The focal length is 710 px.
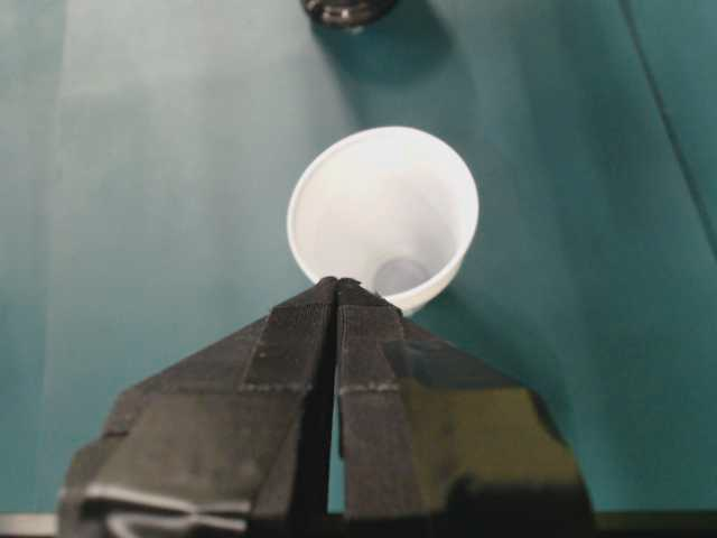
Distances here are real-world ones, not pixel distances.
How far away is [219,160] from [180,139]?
31mm

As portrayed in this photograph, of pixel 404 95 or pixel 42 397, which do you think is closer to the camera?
pixel 42 397

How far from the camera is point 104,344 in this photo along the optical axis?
36.1cm

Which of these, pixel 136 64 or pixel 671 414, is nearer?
pixel 671 414

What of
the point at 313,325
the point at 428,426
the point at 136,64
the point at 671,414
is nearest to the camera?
the point at 428,426

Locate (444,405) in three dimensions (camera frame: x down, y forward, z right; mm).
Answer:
(10, 67, 7)

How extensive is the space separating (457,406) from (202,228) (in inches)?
13.08

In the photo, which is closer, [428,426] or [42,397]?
[428,426]

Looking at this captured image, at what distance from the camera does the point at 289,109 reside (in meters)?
0.403

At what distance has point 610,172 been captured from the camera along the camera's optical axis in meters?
0.356

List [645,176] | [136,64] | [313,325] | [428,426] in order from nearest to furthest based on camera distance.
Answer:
[428,426], [313,325], [645,176], [136,64]

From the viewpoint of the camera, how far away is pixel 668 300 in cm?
32.5

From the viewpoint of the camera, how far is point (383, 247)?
350mm

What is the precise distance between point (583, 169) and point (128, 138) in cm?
26.0

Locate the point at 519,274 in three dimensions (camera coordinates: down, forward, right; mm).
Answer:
(-13, 341, 71)

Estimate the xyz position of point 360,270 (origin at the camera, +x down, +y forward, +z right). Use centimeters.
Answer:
(-1.5, 34.0, -0.6)

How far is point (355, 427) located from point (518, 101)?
1.136ft

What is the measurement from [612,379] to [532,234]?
0.081 metres

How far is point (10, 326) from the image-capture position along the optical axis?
375 millimetres

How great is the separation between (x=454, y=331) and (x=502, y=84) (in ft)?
0.486

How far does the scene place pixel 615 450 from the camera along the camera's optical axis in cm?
30.2

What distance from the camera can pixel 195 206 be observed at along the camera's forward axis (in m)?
0.386

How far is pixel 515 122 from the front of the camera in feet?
1.233
